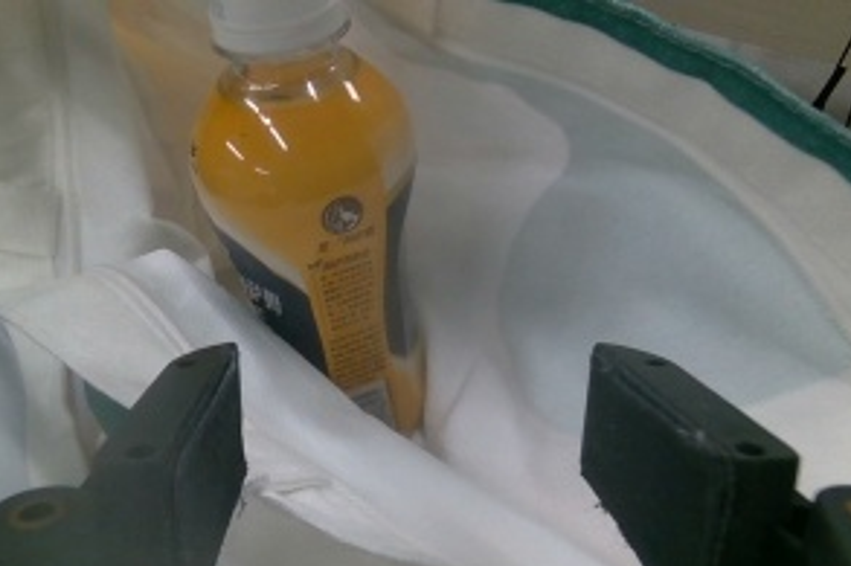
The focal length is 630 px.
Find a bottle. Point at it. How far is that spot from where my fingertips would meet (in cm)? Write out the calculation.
Where the fingertips would meet: at (408, 396), depth ≈ 11.2 cm
Bottle: at (303, 158), depth ≈ 14.7 cm
Ahead = object depth − fingertip depth = 14.7 − 11.2 = 3.5 cm
Right of the fingertips ≈ -2.2 cm
Down from the fingertips ≈ -5.3 cm
Total distance = √(ahead² + right² + down²) = √(3.5² + (-2.2)² + (-5.3)²) = 6.7 cm
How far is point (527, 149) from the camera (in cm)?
22.4
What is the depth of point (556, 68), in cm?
16.3
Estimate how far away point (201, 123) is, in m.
0.157
